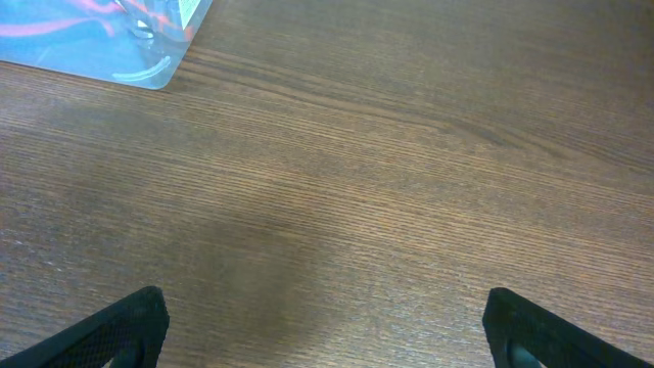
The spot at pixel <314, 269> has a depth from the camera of 18.6 centimeters.
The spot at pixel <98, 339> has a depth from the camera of 6.8 centimeters.
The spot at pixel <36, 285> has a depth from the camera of 15.9 centimeters.
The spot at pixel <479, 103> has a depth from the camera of 27.4 centimeters.
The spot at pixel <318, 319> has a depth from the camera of 17.3 centimeters.
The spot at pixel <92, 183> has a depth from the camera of 18.9 centimeters.
